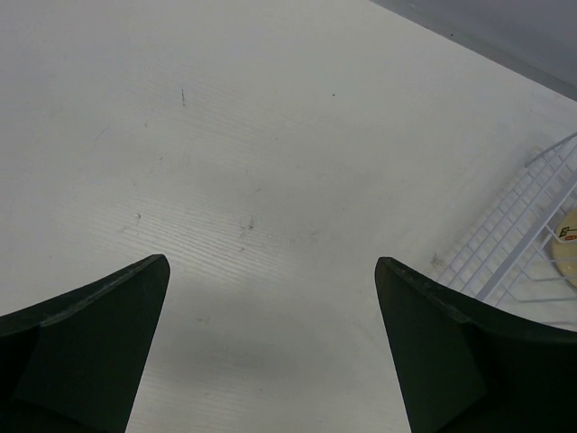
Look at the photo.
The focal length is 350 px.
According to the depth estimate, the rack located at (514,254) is 249 millimeters from the camera.
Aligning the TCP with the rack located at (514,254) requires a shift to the right.
